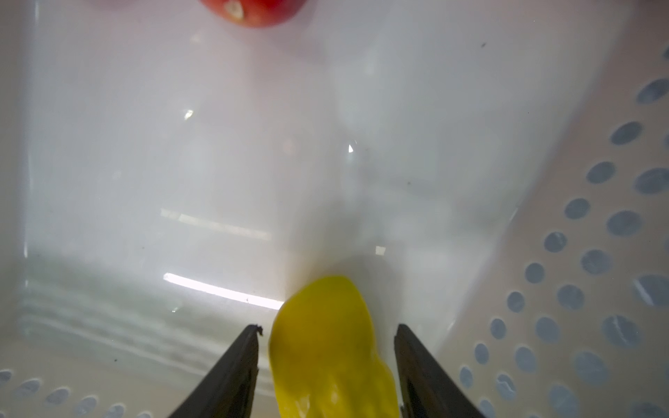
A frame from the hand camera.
Q: Quick one: depth of the surface at column 153, row 339? Measure in metres. Return JSON.
A: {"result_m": 0.139}
Q: What's the range from the camera to the surface at column 446, row 389? Measure in metres. Return JSON.
A: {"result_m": 0.063}
Q: What is the distance between the camera and the surface at column 246, row 344? Measure in metres. Return JSON.
A: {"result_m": 0.082}
Q: How far away from the viewer does the surface at column 410, row 53 sit? Measure in metres. Return JSON.
A: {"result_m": 0.094}
Q: Out of the surface at column 253, row 49 and the surface at column 158, row 377, which is closer in? Return JSON.
A: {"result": "surface at column 253, row 49"}
